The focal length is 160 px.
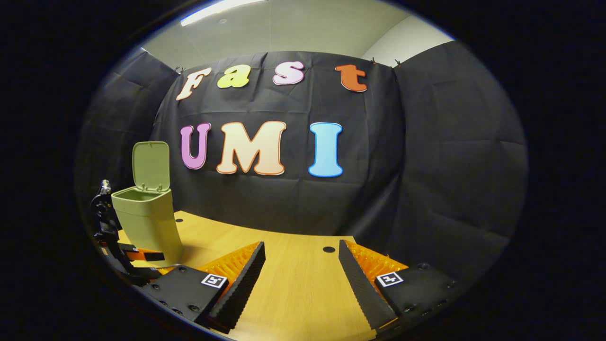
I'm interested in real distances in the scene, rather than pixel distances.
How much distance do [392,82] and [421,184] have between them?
0.807m

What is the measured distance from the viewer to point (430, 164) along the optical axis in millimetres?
546

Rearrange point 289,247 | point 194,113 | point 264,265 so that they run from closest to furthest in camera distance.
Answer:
point 264,265 → point 289,247 → point 194,113

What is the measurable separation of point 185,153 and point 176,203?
1.321 ft

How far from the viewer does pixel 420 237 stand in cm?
52.0

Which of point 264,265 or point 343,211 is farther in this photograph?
point 343,211

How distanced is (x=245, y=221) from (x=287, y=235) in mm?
252

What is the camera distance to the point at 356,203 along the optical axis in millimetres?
738

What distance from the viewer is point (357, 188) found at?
28.55 inches

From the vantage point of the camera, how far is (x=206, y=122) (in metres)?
0.736

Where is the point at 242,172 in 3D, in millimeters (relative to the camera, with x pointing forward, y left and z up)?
(743, 317, 11)

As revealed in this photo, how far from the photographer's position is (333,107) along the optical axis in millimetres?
742

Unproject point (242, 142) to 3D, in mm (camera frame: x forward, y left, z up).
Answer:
(740, 325, 191)

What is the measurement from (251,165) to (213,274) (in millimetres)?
717

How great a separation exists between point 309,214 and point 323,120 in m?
0.557

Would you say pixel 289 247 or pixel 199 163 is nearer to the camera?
pixel 289 247

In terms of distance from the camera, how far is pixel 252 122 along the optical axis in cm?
74.2

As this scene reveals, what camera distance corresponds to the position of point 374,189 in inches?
28.94

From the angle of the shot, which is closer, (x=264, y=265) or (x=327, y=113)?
(x=264, y=265)

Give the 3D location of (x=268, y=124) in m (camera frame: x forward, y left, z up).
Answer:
(0.746, 0.187, 0.295)

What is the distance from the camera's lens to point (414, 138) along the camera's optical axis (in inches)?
25.62

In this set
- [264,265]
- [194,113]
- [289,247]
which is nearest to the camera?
[264,265]

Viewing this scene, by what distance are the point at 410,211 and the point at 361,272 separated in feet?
2.508
